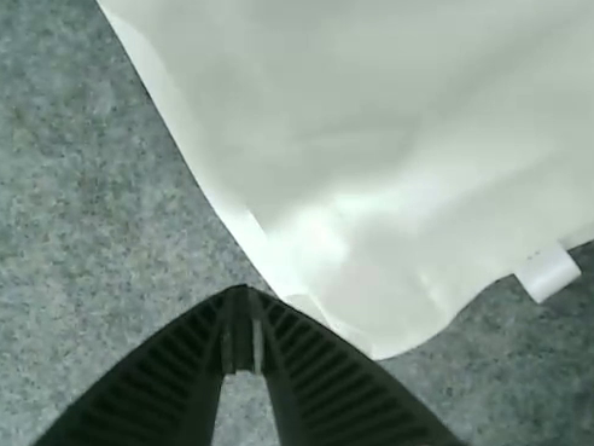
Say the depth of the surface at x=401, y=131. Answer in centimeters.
14.1 centimeters.

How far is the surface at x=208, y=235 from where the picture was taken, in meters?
0.151 meters.

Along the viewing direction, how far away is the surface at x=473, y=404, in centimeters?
18.4 centimeters.

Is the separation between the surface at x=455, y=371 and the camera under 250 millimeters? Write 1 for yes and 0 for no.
1

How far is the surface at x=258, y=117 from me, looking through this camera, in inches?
5.4 inches.

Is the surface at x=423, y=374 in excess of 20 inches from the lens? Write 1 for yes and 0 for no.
0

